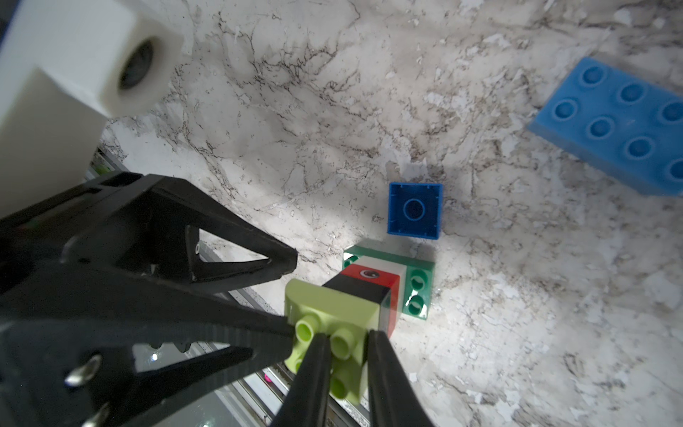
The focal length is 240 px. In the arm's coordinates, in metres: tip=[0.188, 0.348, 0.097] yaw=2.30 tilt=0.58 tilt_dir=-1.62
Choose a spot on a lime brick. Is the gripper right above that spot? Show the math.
Lime brick: at (333, 307)
Where the gripper would land: (398, 276)
Error right in the picture: about -0.006 m
Error up in the picture: about 0.015 m, after correcting for the viewing angle (in raw pixels, the point is below the landing spot)
Picture right, in the arm's axes = (cos(yaw), sin(yaw)) = (cos(2.30), sin(2.30)) = (-0.666, 0.746)
Picture up, in the arm's axes = (-sin(yaw), cos(yaw)) = (-0.746, -0.666)
Move = error right * picture right + error up * picture up = -0.006 * (-0.666, 0.746) + 0.015 * (-0.746, -0.666) = (-0.007, -0.014) m
New position = tip + move = (0.188, 0.348) + (-0.007, -0.014) = (0.181, 0.334) m
Length of the move = sqrt((-0.007)^2 + (-0.014)^2) = 0.016 m
Lined up (within 0.02 m)? 0.016 < 0.02, so yes
